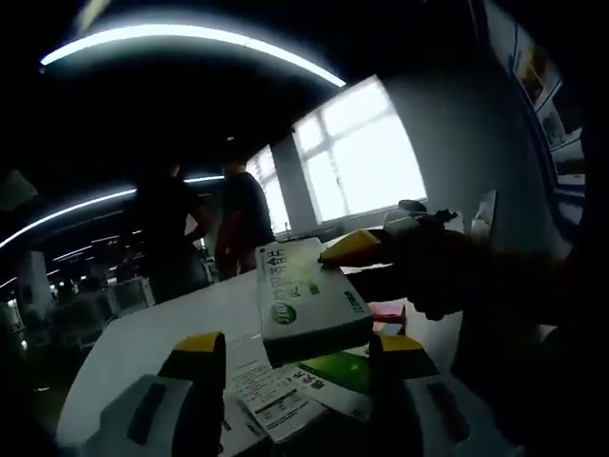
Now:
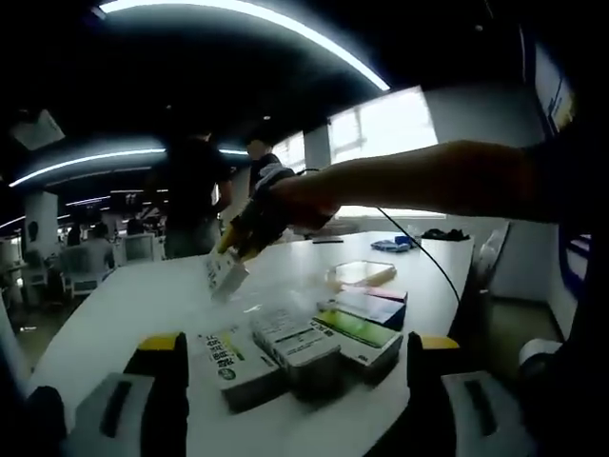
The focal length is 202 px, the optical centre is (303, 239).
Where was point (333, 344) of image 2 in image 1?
[321, 408]
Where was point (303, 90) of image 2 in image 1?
[261, 103]
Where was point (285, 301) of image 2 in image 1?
hidden
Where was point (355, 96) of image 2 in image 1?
[314, 98]
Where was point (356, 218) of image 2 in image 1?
[338, 220]
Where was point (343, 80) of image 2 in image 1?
[298, 84]
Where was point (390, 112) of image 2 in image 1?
[352, 107]
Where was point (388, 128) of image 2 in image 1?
[353, 123]
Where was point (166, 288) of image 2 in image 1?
[156, 339]
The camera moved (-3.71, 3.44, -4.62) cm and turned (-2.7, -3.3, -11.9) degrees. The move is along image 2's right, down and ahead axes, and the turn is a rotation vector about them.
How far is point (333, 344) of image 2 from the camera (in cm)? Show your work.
Same point in image 1: (321, 408)
Lens distortion: too large to triangulate
Estimated depth ≈ 17.6 cm
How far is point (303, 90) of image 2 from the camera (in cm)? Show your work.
Same point in image 1: (261, 103)
Lens distortion: too large to triangulate
Estimated depth ≈ 236.7 cm
